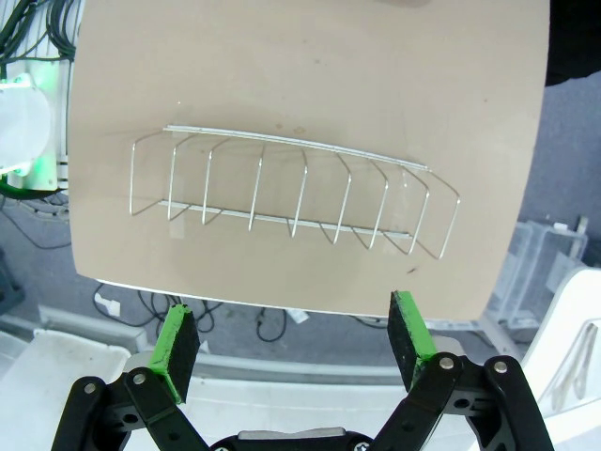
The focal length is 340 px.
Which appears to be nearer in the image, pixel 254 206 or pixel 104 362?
pixel 254 206

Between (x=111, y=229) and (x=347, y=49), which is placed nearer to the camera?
(x=347, y=49)

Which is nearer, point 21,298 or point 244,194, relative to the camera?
point 244,194

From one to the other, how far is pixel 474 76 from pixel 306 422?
148.4cm

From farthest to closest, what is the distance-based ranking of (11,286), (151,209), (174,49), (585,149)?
(11,286), (585,149), (151,209), (174,49)

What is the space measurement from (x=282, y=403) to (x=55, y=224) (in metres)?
1.400

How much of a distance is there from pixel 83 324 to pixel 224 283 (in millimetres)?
1615

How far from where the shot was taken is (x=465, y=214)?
1.312 feet

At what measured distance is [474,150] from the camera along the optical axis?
1.229 feet

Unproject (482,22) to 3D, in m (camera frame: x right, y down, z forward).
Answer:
(0.219, -0.257, 0.324)

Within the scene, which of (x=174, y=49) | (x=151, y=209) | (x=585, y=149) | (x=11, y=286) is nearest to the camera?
(x=174, y=49)

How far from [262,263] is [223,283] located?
2.26 inches

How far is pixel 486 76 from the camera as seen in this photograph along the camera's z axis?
1.133 ft

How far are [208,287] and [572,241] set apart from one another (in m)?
1.800

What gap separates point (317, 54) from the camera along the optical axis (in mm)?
337

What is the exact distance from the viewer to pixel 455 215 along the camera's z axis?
0.399m

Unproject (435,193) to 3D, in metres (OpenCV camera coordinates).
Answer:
(0.158, -0.046, 0.390)

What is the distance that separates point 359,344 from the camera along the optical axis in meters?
1.581

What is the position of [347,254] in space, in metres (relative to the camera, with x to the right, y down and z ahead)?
(0.053, 0.028, 0.411)

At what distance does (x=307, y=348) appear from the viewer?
5.176 ft

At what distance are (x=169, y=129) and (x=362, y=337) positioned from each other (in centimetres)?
143.9

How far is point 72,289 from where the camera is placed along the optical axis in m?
1.460

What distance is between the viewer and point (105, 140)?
352mm
